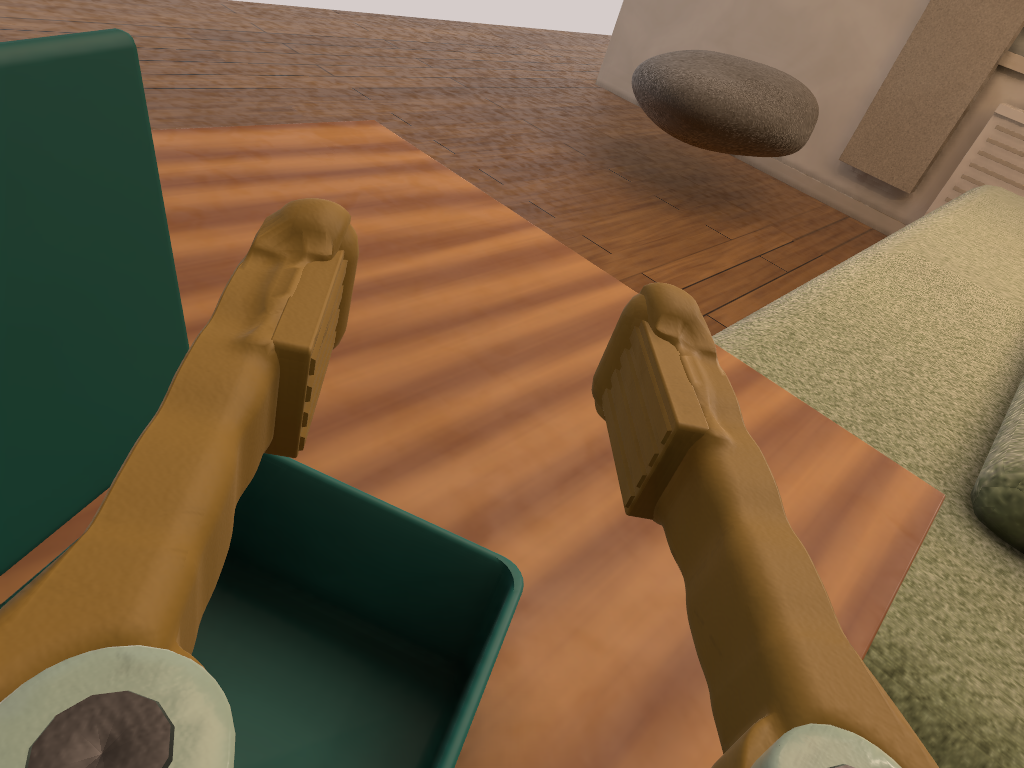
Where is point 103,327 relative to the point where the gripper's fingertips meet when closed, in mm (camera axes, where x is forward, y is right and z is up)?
(50, -104, 1)

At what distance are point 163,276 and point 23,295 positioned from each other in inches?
1.75

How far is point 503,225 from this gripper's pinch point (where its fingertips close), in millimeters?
481

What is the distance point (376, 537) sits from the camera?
0.238 metres

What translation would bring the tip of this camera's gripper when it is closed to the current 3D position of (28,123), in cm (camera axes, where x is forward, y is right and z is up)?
(1.5, -10.0, 4.3)

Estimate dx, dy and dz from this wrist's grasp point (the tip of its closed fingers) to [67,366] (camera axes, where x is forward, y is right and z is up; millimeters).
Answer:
(42, -108, -9)

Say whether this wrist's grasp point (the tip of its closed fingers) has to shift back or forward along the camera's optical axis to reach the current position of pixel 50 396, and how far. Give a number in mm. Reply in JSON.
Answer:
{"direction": "forward", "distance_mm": 39}

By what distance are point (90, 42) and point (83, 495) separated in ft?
0.385

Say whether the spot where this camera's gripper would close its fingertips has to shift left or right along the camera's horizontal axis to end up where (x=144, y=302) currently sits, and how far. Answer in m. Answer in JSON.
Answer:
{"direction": "left", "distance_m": 0.099}

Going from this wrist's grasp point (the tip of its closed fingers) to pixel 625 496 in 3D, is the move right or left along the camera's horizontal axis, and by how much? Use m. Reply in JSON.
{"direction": "right", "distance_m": 0.025}

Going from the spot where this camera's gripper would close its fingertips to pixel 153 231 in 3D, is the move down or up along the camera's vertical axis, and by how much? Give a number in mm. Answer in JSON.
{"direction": "up", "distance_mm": 29}

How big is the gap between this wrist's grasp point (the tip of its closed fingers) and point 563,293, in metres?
0.405

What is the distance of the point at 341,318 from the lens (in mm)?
127

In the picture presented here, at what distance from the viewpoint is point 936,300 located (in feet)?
3.976

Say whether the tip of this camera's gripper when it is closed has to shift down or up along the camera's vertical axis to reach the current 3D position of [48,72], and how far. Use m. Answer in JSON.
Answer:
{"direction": "up", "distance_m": 0.055}

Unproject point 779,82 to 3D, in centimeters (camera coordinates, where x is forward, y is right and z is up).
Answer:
(284.1, 109.9, 123.8)

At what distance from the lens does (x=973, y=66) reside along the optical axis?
3.196m

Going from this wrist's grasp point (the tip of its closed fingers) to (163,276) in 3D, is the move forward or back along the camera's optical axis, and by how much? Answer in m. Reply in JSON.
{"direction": "forward", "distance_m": 0.066}

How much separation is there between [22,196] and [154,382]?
2.74 inches

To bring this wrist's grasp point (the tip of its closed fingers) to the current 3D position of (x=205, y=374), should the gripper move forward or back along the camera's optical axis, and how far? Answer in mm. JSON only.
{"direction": "back", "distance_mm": 48}
